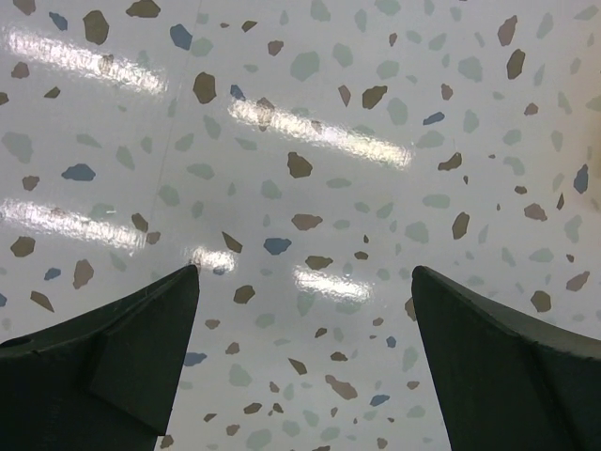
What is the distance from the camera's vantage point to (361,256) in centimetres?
26.8

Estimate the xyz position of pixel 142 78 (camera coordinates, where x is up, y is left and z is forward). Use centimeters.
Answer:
(9.5, 10.4, 22.9)

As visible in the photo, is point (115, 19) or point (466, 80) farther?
point (466, 80)

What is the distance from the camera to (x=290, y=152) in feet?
0.82

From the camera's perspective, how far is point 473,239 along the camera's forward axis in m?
0.28

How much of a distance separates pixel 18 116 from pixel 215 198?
0.13 meters

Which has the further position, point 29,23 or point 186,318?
point 29,23

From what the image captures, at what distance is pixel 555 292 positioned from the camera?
0.968ft

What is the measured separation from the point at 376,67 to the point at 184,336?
0.21 m

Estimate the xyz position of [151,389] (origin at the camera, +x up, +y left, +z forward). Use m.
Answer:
(-0.045, 0.045, 0.104)

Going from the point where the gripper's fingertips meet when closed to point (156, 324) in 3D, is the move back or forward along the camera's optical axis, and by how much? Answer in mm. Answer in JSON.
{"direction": "back", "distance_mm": 43}

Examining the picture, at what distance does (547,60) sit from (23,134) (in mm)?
354

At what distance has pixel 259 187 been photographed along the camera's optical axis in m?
0.25

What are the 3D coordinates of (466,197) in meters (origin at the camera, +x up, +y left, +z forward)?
(0.025, -0.116, 0.271)

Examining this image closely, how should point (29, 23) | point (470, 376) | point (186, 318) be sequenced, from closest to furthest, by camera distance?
point (470, 376), point (186, 318), point (29, 23)

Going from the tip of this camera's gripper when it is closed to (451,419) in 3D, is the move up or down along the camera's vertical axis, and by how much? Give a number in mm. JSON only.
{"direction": "down", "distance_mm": 38}

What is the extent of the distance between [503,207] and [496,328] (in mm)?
219

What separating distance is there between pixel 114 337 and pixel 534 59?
0.31 meters

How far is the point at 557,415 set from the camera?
0.06 meters

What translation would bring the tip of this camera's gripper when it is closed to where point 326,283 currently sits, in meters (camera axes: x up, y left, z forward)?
(-0.020, -0.015, 0.119)

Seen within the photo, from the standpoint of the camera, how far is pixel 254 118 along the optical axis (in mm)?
242

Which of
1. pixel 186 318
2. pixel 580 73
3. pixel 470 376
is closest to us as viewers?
pixel 470 376

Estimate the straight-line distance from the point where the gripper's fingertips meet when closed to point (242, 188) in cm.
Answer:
11.8

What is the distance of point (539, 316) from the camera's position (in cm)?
29.7

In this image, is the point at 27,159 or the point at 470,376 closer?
the point at 470,376

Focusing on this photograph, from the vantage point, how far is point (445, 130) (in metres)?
0.26

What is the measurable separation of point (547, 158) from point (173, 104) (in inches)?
10.59
